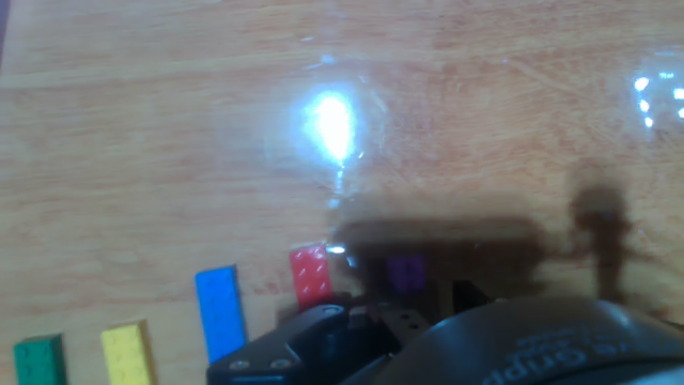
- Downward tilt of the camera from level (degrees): 89
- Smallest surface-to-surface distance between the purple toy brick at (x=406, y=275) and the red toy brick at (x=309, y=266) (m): 0.027
